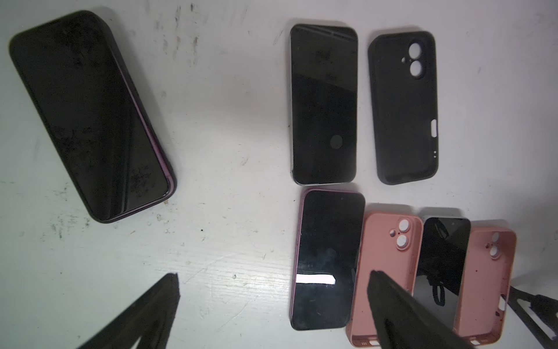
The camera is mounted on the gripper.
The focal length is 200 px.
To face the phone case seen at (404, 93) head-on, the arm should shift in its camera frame up.
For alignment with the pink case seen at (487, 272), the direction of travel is right.
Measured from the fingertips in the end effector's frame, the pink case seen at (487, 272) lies 28.6 centimeters to the right, 14.4 centimeters down and 11.6 centimeters forward.
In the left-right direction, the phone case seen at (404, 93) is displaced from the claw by 14.4 centimeters to the right.
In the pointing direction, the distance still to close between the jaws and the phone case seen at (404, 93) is 17.0 centimeters.
